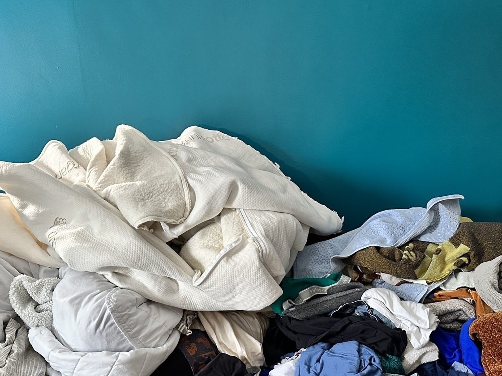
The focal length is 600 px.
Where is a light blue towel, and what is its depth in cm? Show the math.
Pixel: (382, 234)
Edge pixels: (293, 266), (459, 209)
Size in the image = sqrt((459 - 293)^2 + (266 - 209)^2) = 176 px
True size ≈ 48.0 cm
Depth = focal length * true size / size in the image = 600 * 48.0 / 176 = 163.6 cm
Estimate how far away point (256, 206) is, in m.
1.550
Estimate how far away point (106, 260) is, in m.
1.429
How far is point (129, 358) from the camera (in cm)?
136.0
